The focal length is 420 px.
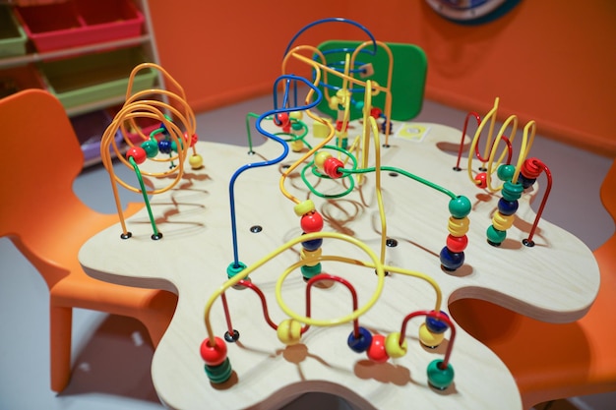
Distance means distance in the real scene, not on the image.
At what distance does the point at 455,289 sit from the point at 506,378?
0.16 metres

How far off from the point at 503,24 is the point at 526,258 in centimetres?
191

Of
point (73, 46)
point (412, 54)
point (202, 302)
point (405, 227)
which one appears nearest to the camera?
point (202, 302)

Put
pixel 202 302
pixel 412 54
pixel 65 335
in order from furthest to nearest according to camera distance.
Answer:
pixel 412 54 > pixel 65 335 > pixel 202 302

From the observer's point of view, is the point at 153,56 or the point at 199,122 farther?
the point at 199,122

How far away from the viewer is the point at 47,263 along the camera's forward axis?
1042mm

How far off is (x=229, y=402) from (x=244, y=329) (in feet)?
0.38

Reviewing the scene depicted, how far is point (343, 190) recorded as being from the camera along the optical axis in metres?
0.97

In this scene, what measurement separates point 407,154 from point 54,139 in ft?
3.03

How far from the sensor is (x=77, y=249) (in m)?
1.10

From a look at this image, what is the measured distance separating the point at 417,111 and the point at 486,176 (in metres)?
0.68

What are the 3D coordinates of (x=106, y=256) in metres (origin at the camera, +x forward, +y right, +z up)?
(0.79, -0.38, -0.10)

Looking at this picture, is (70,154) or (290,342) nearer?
(290,342)

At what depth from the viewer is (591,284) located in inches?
27.8

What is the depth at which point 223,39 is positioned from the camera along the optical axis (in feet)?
8.30

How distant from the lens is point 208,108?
2639 mm

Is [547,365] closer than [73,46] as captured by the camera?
Yes

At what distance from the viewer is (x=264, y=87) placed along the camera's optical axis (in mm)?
2846

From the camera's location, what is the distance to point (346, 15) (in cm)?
296

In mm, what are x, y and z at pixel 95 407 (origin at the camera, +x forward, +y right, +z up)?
(1082, -547, -522)

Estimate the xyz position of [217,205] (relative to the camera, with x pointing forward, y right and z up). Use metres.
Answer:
(0.93, -0.20, 0.00)

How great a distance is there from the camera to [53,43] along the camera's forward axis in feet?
5.87

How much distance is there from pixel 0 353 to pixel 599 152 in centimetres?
262
